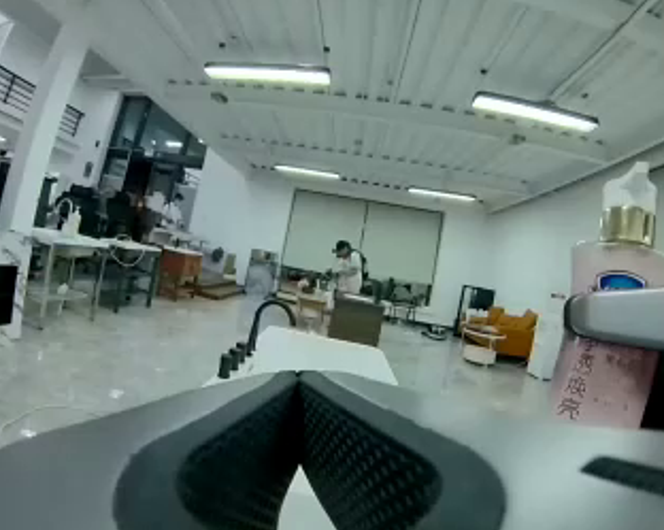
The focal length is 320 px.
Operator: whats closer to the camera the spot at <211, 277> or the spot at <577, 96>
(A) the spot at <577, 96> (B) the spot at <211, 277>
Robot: A
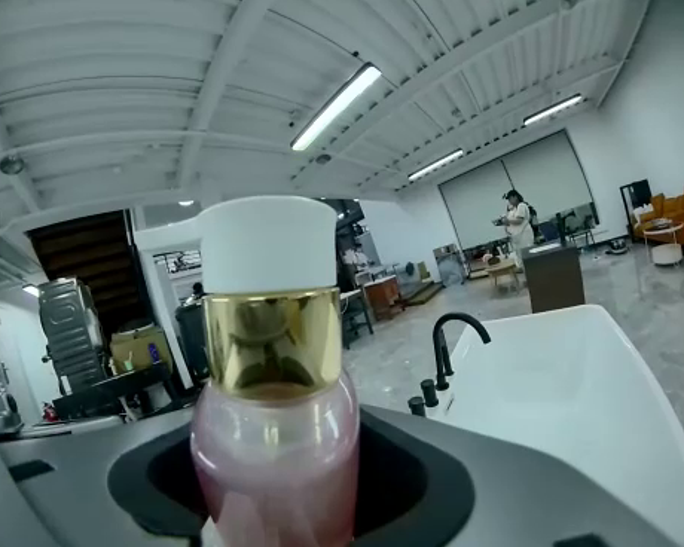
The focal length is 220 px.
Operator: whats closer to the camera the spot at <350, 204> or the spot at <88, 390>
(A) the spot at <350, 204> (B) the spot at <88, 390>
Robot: B
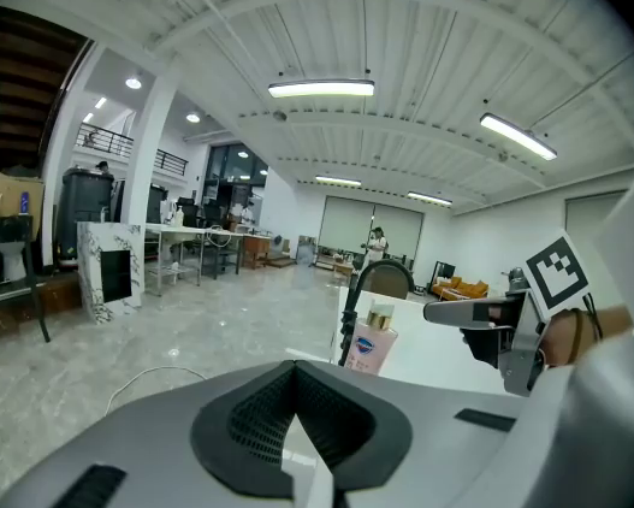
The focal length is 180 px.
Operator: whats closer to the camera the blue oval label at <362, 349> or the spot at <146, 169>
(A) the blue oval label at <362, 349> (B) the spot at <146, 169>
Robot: A
